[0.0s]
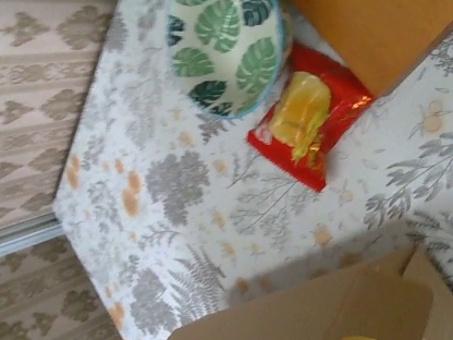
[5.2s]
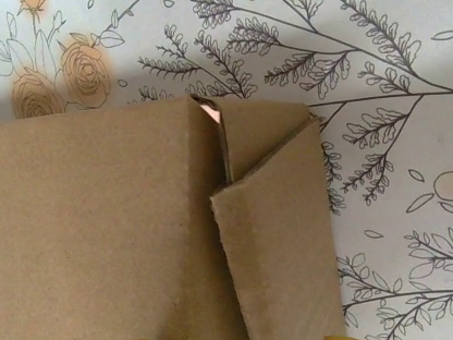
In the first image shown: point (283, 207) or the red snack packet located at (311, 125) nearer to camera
the red snack packet located at (311, 125)

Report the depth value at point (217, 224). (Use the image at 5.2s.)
about 9.2 cm

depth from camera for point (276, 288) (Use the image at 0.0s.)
about 43.1 cm

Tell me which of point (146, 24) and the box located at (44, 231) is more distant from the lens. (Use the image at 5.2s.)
point (146, 24)

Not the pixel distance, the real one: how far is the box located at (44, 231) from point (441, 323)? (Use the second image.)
about 12.2 cm

